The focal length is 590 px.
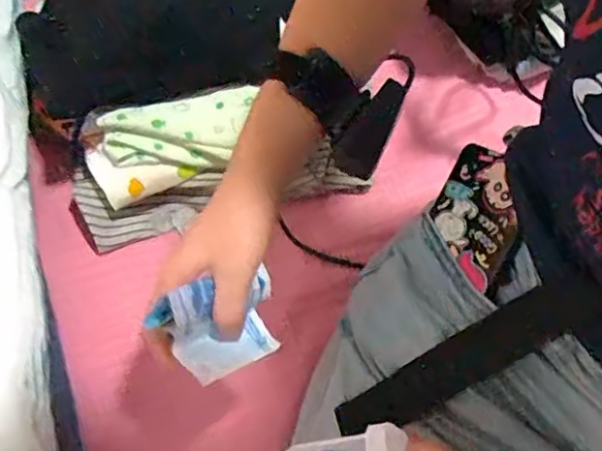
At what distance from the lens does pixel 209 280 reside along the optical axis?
36.8 centimetres

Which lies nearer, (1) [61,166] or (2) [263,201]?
(2) [263,201]

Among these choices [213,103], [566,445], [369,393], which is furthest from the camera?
[213,103]

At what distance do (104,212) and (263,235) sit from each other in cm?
23.7

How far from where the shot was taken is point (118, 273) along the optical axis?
54.5cm

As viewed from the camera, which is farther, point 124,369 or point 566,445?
point 124,369

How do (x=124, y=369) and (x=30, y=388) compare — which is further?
(x=124, y=369)

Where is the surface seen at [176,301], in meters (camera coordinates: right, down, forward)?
(-0.074, 0.046, 0.356)

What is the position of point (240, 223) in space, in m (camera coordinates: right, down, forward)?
(-0.038, -0.002, 0.378)

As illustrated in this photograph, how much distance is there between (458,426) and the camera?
14.75 inches

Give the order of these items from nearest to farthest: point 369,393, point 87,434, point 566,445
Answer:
1. point 566,445
2. point 369,393
3. point 87,434

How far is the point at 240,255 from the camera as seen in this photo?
37.3 centimetres

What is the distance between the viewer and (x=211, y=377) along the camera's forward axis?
359mm

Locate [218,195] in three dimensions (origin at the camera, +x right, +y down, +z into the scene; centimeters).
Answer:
(-5.5, -2.1, 39.8)

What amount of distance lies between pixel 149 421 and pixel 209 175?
22.4 cm

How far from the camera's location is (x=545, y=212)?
331 millimetres

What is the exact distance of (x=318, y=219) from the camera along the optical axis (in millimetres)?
553

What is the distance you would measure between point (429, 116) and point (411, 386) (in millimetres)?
330

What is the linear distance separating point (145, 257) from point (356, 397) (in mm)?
255

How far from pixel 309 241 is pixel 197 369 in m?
0.22

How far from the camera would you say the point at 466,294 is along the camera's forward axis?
376 millimetres

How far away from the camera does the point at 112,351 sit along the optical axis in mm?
508

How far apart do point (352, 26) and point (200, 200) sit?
0.781 feet
